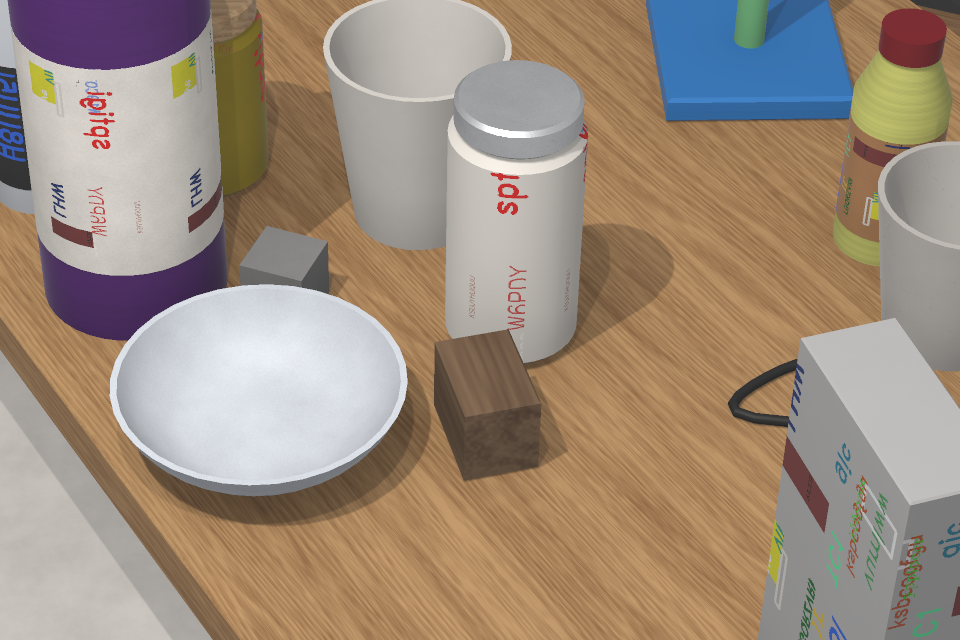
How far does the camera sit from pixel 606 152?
1.260m

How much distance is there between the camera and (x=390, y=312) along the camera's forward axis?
3.809ft

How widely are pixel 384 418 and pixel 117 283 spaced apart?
0.146 meters

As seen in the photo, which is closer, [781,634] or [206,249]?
[781,634]

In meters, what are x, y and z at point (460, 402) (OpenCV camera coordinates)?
(-0.008, 0.036, 1.056)

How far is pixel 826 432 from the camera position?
87.5 centimetres

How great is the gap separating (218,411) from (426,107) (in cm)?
17.0

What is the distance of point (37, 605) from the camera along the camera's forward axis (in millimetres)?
2134

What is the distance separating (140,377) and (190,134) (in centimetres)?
11.1

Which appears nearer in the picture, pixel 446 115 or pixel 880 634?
pixel 880 634

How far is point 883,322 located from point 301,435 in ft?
1.015

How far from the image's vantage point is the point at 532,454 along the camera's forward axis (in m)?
1.076

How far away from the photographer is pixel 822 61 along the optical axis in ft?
4.265

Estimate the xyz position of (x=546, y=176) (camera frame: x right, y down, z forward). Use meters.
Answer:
(0.029, -0.062, 1.058)

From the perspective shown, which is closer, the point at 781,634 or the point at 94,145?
the point at 781,634

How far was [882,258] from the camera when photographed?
112.2cm

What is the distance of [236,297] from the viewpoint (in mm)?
1120

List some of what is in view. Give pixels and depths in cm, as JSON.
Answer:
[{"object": "cup", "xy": [402, 129], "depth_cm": 113.5}, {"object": "bottle", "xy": [890, 121], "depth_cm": 113.8}]
